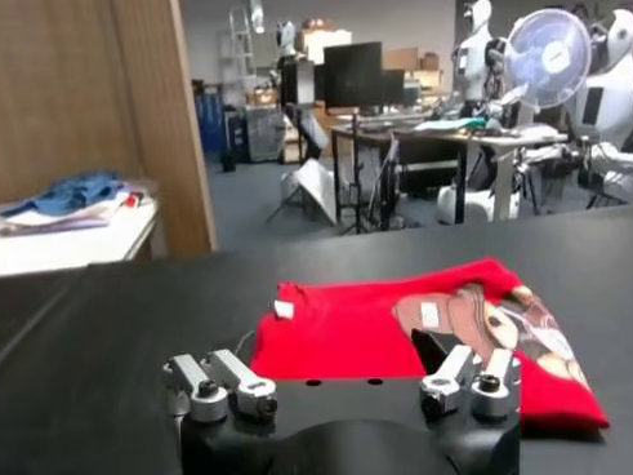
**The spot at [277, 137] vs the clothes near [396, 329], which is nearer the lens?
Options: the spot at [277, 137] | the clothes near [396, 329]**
the clothes near [396, 329]

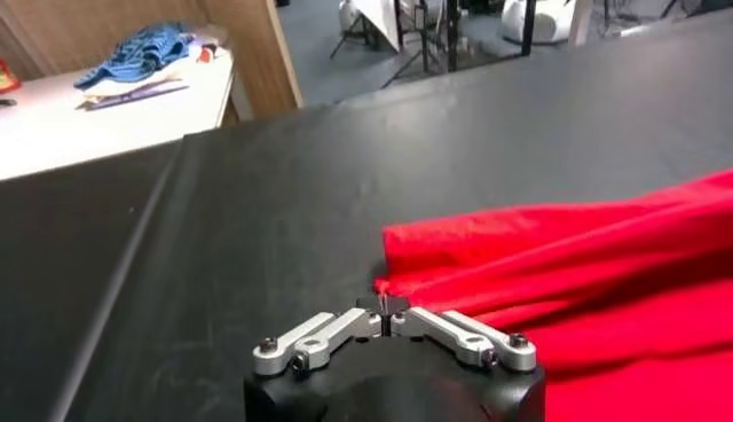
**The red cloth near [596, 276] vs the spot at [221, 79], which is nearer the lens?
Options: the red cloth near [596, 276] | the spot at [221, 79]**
the red cloth near [596, 276]

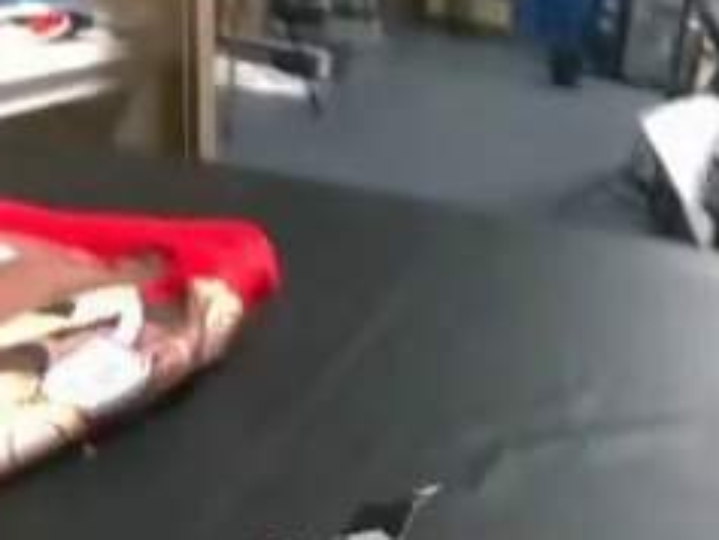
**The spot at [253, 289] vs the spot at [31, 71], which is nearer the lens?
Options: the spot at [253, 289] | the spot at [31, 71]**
the spot at [253, 289]

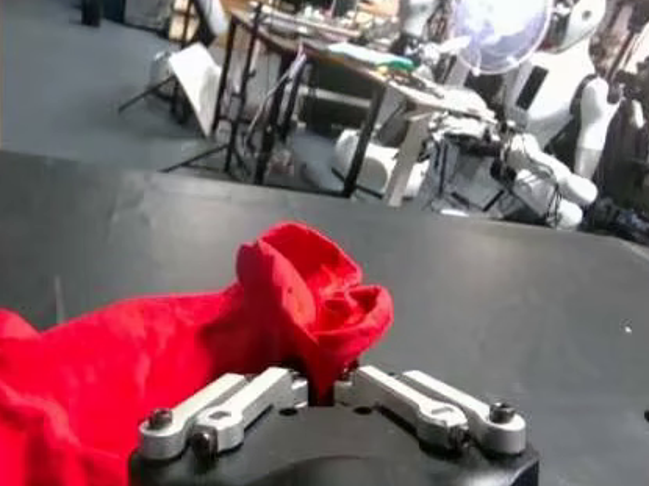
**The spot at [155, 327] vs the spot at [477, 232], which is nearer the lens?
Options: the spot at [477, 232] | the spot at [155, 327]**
the spot at [155, 327]

